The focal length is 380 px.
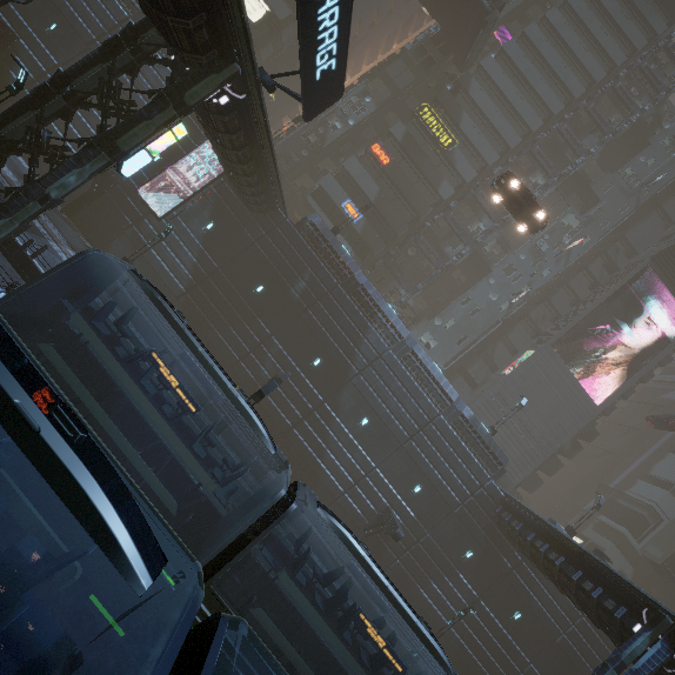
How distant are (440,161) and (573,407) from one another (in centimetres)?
2903

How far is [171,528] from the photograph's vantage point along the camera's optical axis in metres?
9.52

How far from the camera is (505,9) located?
40629 mm

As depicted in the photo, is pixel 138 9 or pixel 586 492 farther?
pixel 586 492

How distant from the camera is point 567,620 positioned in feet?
88.3

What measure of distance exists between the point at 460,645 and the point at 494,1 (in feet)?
171

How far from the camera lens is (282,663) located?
34.7 ft

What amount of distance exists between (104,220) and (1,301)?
20832 mm

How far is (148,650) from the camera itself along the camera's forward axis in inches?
154

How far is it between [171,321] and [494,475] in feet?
84.9

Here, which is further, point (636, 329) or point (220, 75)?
point (636, 329)

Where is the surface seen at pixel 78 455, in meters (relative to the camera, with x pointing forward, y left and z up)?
(3.74, 2.55, -1.16)

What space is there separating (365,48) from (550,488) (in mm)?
74305

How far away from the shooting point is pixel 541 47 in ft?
128

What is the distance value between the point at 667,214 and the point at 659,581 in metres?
45.9

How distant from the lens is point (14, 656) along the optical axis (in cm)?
405

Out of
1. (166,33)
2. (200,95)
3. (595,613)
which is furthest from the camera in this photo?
(595,613)

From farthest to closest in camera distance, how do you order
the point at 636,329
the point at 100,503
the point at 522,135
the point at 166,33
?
the point at 636,329 → the point at 522,135 → the point at 166,33 → the point at 100,503

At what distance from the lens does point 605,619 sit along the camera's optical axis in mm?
16288

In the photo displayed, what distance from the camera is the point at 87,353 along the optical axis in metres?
11.6

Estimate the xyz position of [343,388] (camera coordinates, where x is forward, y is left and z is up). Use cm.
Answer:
(2700, -49, -369)

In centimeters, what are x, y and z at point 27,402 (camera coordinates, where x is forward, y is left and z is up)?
(369, 299, -63)

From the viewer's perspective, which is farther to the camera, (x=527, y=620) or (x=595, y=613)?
(x=527, y=620)
